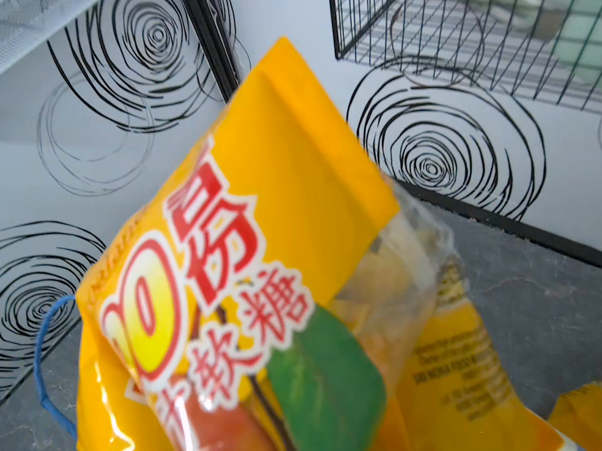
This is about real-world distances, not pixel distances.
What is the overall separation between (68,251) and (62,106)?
0.240 m

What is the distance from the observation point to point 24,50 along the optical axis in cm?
39.5

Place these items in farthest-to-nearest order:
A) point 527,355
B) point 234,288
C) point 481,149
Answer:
1. point 481,149
2. point 527,355
3. point 234,288

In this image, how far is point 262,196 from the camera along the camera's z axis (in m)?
0.070

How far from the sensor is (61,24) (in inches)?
16.19

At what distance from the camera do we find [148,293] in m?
0.071

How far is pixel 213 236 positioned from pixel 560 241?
58.4 cm

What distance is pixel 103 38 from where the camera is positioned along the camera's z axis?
54.5 centimetres

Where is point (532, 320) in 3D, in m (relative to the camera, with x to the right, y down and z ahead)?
(0.287, 0.112, 0.444)

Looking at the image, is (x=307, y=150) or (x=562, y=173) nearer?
(x=307, y=150)

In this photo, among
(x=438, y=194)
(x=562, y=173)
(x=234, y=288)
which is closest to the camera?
(x=234, y=288)

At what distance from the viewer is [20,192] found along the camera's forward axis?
0.518 meters

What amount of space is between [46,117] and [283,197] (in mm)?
611

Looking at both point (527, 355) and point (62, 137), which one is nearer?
point (527, 355)

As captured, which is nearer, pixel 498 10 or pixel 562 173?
pixel 498 10

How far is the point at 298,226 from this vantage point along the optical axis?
0.227ft

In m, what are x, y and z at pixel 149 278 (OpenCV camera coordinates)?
(-0.033, 0.011, 0.072)

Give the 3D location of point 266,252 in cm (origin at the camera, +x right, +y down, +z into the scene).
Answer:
(-0.7, 0.5, 6.7)

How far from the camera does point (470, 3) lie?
0.224m

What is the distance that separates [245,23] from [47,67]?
33.6 cm

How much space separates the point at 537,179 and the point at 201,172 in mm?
544

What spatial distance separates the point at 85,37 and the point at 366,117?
1.518 feet

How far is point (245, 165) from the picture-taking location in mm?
72
